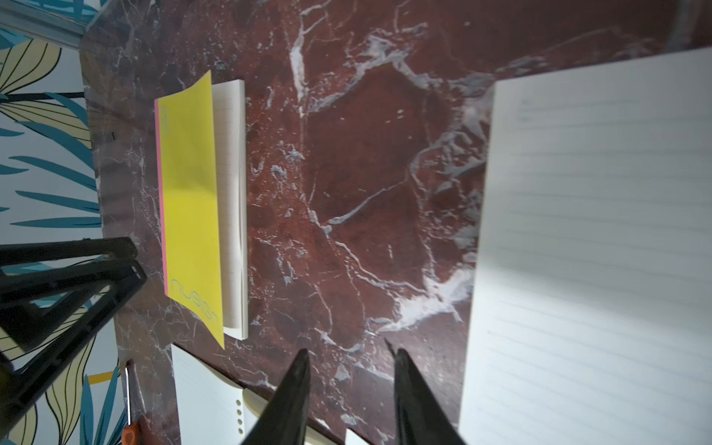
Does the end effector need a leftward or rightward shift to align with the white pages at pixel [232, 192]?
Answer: left
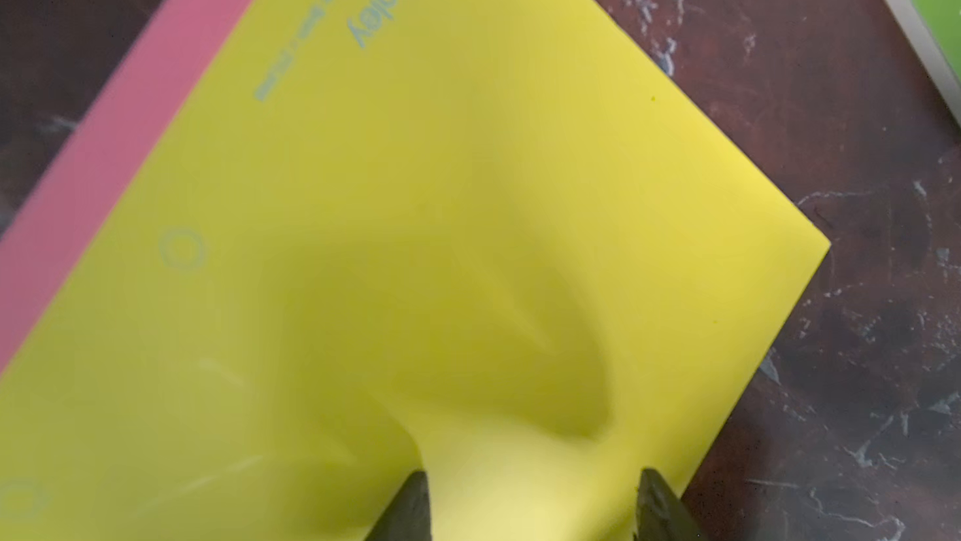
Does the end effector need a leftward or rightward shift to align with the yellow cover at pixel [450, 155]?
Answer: left
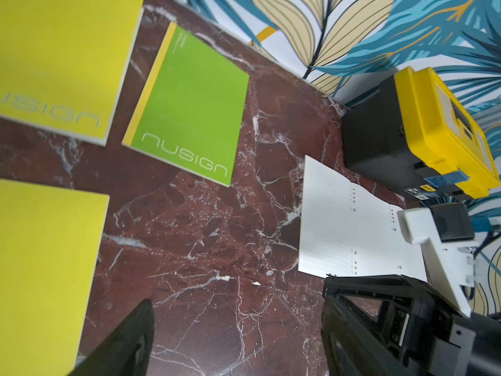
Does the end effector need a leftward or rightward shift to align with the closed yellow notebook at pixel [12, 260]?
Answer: left
